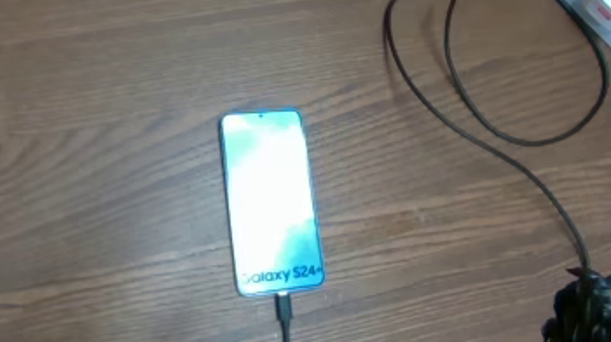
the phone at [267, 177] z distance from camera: 50.0 cm
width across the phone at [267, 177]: 7.5 cm
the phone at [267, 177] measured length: 15.6 cm
